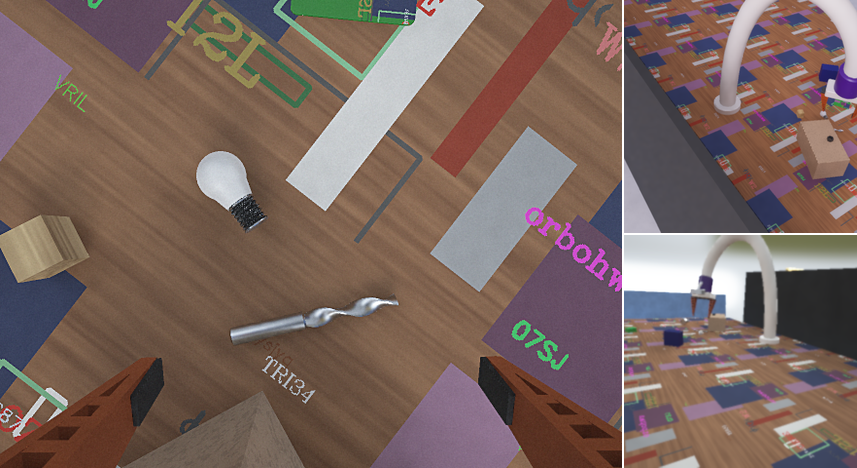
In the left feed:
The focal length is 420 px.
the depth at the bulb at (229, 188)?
0.163 metres
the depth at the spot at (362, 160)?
0.181 metres
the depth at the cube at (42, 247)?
0.160 metres
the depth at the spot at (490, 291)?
0.181 metres
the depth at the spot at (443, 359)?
0.181 metres
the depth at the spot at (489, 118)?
0.181 metres
